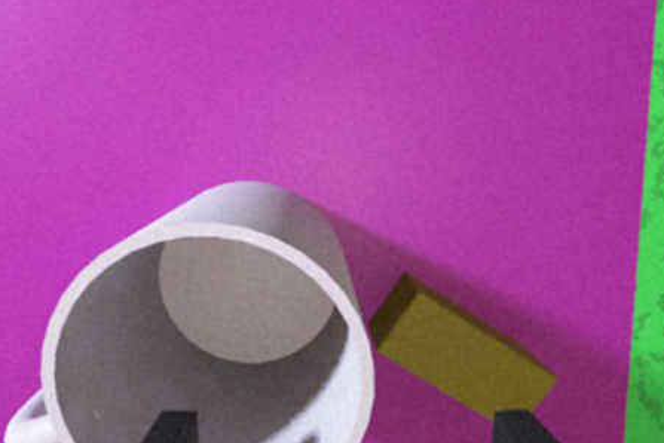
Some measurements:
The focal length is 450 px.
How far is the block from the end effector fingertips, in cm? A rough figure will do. Close to 7 centimeters.
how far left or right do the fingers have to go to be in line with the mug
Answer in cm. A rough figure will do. Roughly 5 centimeters left.
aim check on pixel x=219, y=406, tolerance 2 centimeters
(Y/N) N
